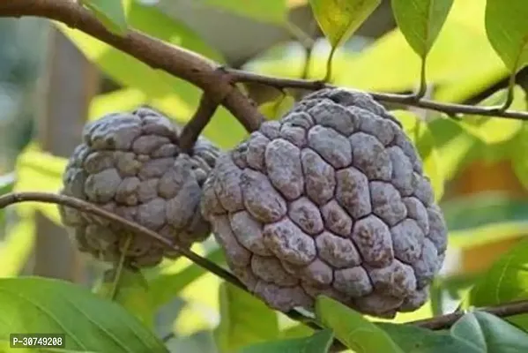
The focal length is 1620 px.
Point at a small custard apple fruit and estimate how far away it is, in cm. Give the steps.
Pixel: (328, 208)
Edge pixels: (219, 159), (442, 259)
Apparent size = √((442 − 219)² + (259 − 159)²) = 244 px
Physical size ≈ 8.0 cm
Depth = focal length × physical size ÷ apparent size = 1620 × 8.0 ÷ 244 = 53.1 cm
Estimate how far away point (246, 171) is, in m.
0.528
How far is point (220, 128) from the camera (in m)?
0.710
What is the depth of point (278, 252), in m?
0.520
